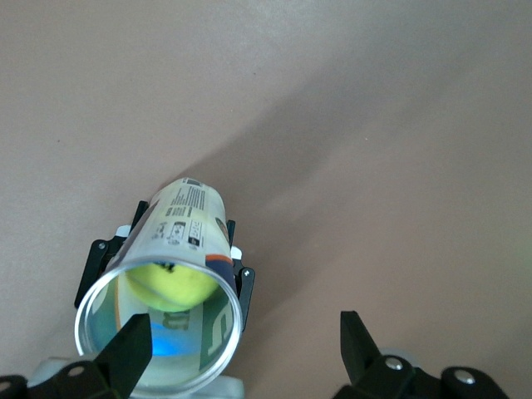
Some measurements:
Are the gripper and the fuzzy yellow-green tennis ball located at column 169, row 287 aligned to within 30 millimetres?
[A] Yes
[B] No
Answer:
B
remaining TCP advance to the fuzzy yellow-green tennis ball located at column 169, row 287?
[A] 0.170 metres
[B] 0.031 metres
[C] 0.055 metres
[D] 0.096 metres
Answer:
B
